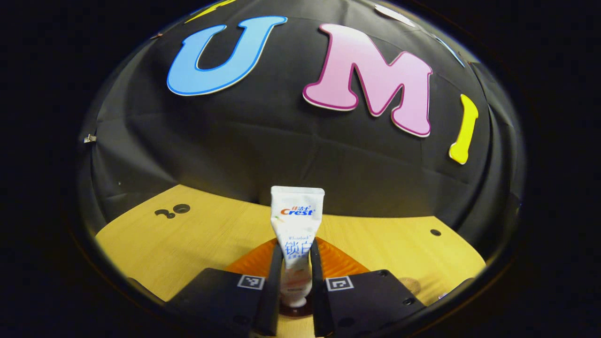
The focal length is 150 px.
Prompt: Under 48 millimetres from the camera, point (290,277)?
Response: no

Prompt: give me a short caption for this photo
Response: gripper holding a crest tube

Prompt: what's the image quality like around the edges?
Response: dark and heavily vignetted

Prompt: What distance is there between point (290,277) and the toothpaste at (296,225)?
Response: 59 millimetres

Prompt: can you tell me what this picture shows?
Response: a gripper holds a white crest tube over a light wooden table, with big colorful letters on a black cloth behind it.

